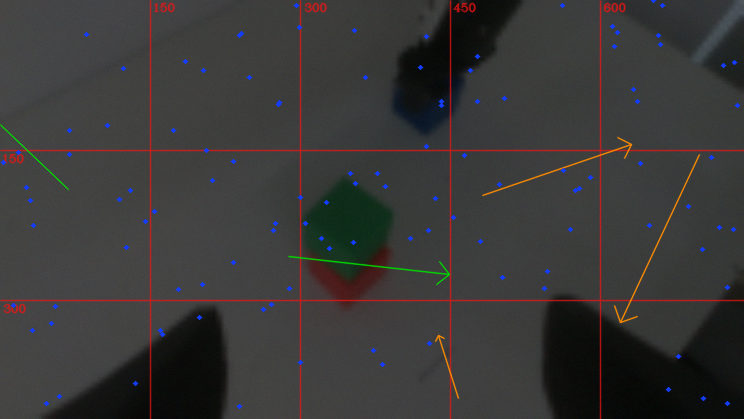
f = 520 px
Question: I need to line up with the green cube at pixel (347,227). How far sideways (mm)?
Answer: left by 22

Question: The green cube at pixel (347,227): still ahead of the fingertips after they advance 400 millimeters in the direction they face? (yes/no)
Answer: no

